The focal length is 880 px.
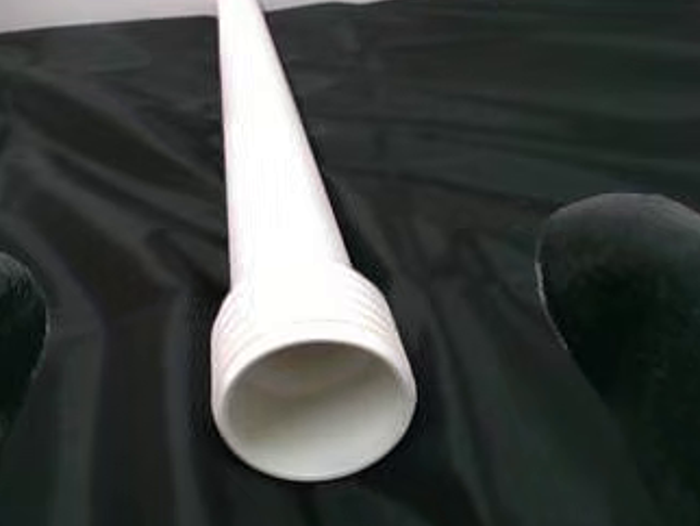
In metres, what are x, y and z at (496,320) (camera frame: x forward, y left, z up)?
(0.275, -0.042, -0.016)

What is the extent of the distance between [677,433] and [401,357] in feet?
0.445

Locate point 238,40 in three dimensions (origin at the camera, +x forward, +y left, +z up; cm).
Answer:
(46.6, 6.1, 12.1)

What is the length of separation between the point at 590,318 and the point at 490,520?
0.132m

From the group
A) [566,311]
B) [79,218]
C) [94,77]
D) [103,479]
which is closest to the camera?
[566,311]

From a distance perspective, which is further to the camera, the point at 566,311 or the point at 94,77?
the point at 94,77

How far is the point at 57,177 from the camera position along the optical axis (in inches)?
15.03

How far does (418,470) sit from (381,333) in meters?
0.037

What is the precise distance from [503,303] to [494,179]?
0.295 ft

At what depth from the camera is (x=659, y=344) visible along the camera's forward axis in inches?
3.35

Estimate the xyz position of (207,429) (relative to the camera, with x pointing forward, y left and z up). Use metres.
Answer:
(0.240, 0.039, -0.045)

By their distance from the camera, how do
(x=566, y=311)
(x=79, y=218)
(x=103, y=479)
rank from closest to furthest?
(x=566, y=311), (x=103, y=479), (x=79, y=218)

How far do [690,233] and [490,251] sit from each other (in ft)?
0.732

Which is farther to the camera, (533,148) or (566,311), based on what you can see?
(533,148)

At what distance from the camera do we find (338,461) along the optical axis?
223 millimetres

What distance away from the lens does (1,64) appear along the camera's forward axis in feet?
1.642

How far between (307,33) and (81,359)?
0.294 m

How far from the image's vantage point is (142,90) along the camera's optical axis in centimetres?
46.1

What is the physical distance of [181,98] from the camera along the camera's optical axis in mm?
450

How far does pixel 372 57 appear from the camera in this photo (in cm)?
47.7

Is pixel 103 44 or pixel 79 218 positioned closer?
pixel 79 218

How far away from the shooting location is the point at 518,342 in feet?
0.871

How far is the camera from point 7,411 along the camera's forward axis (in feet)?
0.290
